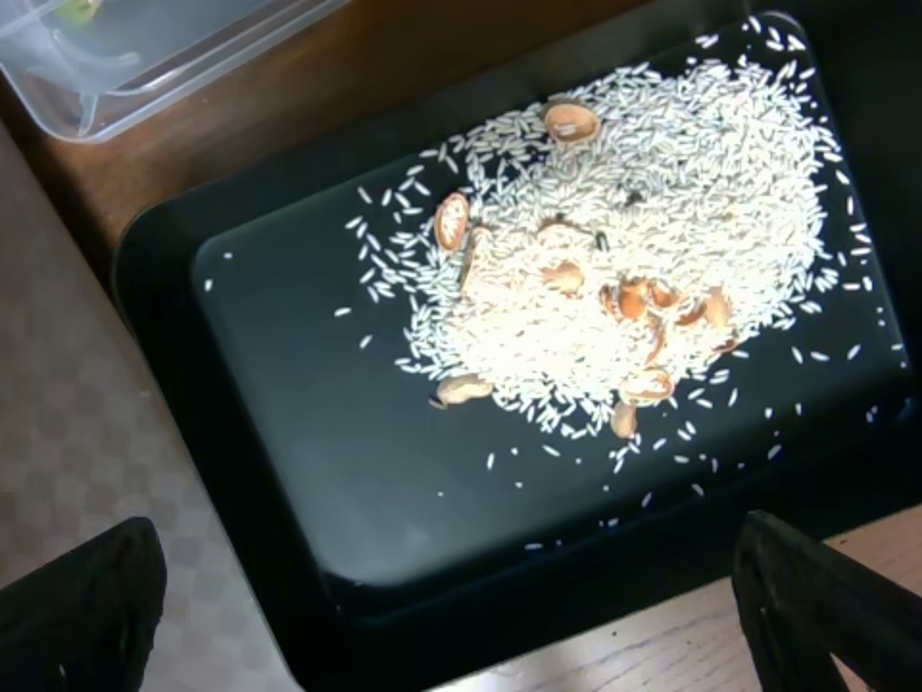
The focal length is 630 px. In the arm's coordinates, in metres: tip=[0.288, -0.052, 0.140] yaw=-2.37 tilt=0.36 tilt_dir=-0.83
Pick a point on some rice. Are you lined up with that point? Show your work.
Rice: at (634, 250)
Going straight down, the gripper lands at: (433, 408)
Error right in the picture ≈ 0.075 m
Error up in the picture ≈ 0.061 m
Picture right, in the arm's axes = (cos(yaw), sin(yaw)) = (cos(-2.37), sin(-2.37)) = (-0.717, -0.697)
Picture up, in the arm's axes = (-sin(yaw), cos(yaw)) = (0.697, -0.717)
Move = error right * picture right + error up * picture up = 0.075 * (-0.717, -0.697) + 0.061 * (0.697, -0.717) = (-0.011, -0.096) m
New position = tip + move = (0.288, -0.052) + (-0.011, -0.096) = (0.277, -0.148) m
Distance to move = sqrt((-0.011)^2 + (-0.096)^2) = 0.097 m
Lined up (within 0.02 m)? 0.097 >= 0.02, so no
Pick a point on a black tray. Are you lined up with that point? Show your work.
Black tray: at (308, 519)
Going straight down, the gripper lands at: (433, 408)
Error right in the picture ≈ -0.049 m
Error up in the picture ≈ -0.046 m
Picture right, in the arm's axes = (cos(yaw), sin(yaw)) = (cos(-2.37), sin(-2.37)) = (-0.717, -0.697)
Picture up, in the arm's axes = (-sin(yaw), cos(yaw)) = (0.697, -0.717)
Move = error right * picture right + error up * picture up = -0.049 * (-0.717, -0.697) + (-0.046) * (0.697, -0.717) = (0.003, 0.067) m
New position = tip + move = (0.288, -0.052) + (0.003, 0.067) = (0.291, 0.015) m
Distance to move = sqrt(0.003^2 + 0.067^2) = 0.067 m
Lined up (within 0.02 m)? 0.067 >= 0.02, so no
